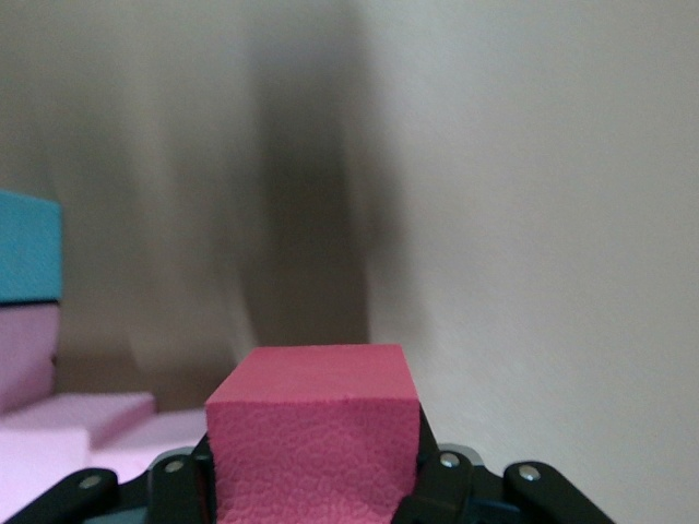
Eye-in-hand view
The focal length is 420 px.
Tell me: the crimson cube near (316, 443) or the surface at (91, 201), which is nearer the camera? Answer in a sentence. Pretty sure it's the crimson cube near (316, 443).
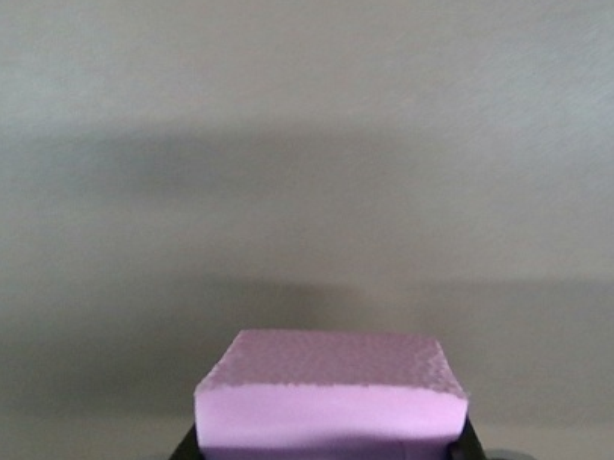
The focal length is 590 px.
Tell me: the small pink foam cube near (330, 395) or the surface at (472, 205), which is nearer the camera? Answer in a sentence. Pretty sure it's the small pink foam cube near (330, 395).
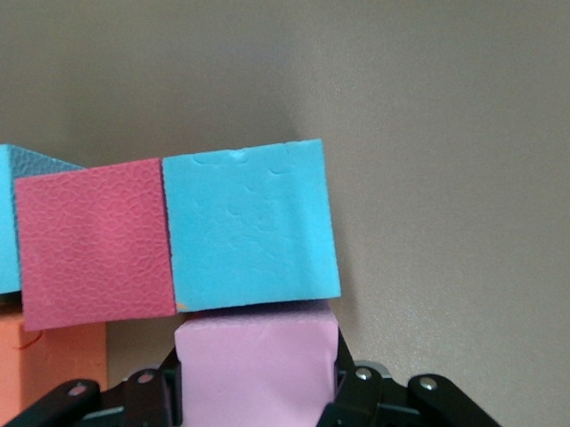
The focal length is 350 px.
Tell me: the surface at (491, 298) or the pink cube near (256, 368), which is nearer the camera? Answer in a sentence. Pretty sure it's the pink cube near (256, 368).
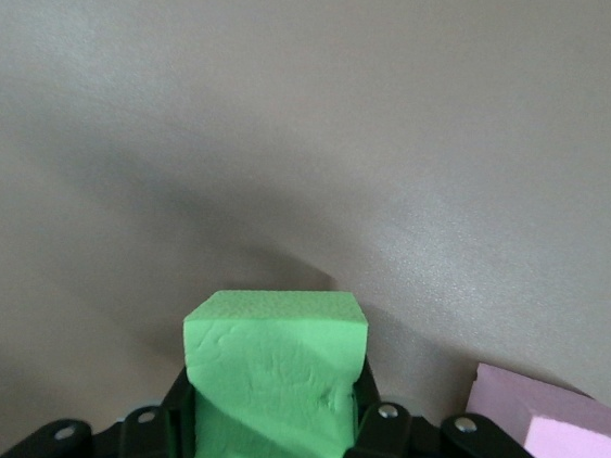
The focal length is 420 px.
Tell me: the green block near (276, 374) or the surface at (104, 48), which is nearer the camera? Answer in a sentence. Pretty sure it's the green block near (276, 374).
